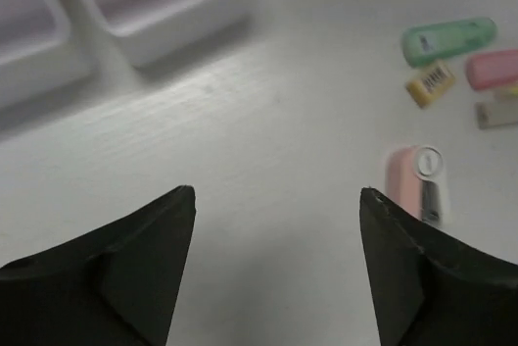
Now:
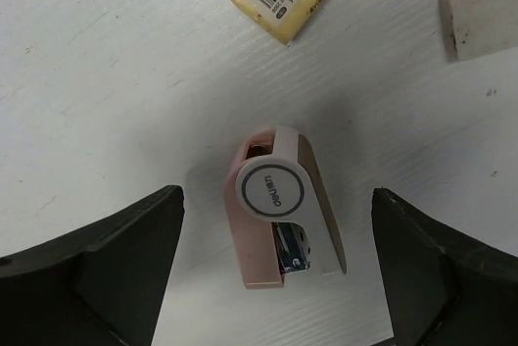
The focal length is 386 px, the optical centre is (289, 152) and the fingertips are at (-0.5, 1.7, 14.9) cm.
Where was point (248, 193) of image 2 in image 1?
[417, 161]
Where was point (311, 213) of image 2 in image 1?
[442, 176]
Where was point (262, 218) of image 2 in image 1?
[421, 176]
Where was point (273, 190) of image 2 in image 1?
[429, 161]
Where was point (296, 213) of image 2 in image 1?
[436, 175]
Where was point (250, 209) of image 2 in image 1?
[417, 170]
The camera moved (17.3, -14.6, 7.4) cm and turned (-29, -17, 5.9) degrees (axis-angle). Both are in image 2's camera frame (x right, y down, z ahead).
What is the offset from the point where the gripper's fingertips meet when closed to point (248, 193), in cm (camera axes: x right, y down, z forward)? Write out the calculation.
In image 1: (417, 161)
Lens distortion: small
Without the rotation = (417, 161) rotated by (29, 17, -5.9) degrees = (587, -97)
Parallax in x = 587 - 248 = 339 px
Pixels from centre = 587 - 289 = 298 px
Depth = (focal length × move right - pixels from centre × move ahead) / parallax = (386 × 17.3 - 298 × 7.4) / 339 = (6677.8 - 2205.2) / 339 = 4472.6 / 339 = 13.2 cm
Right of the camera = (x - centre x) × depth / focal length = (248 - 289) × 13.2 / 386 = -1.4 cm
Down from the camera = (y - centre y) × depth / focal length = (193 - 152) × 13.2 / 386 = 1.4 cm
From the fingertips = (right, down, depth) - fingertips = (-1.4, 1.4, 13.2) - (-0.5, 1.7, 14.9) = (-0.9, -0.3, -1.7) cm
Between the fingers? maybe
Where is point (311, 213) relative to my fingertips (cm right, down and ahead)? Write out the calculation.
In image 1: (442, 176)
Lens distortion: small
Without the rotation = (442, 176) rotated by (29, 17, -5.9) degrees = (624, -81)
Parallax in x = 624 - 311 = 313 px
Pixels from centre = 624 - 289 = 335 px
Depth = (focal length × move right - pixels from centre × move ahead) / parallax = (386 × 17.3 - 335 × 7.4) / 313 = (6677.8 - 2479) / 313 = 4198.8 / 313 = 13.4 cm
Right of the camera = (x - centre x) × depth / focal length = (311 - 289) × 13.4 / 386 = 0.8 cm
Down from the camera = (y - centre y) × depth / focal length = (213 - 152) × 13.4 / 386 = 2.1 cm
From the fingertips = (right, down, depth) - fingertips = (0.8, 2.1, 13.4) - (-0.5, 1.7, 14.9) = (1.3, 0.4, -1.5) cm
Between the fingers? yes
